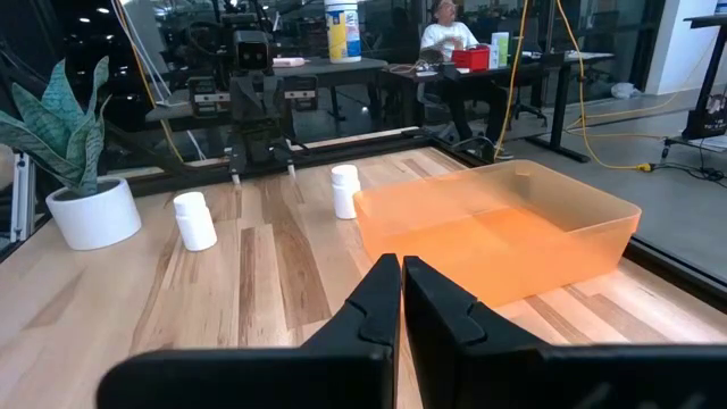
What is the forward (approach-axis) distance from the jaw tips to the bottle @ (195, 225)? 33.9 cm.
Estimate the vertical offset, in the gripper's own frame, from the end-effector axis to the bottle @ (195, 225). Down: 13.5 cm.
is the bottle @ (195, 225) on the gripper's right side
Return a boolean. False
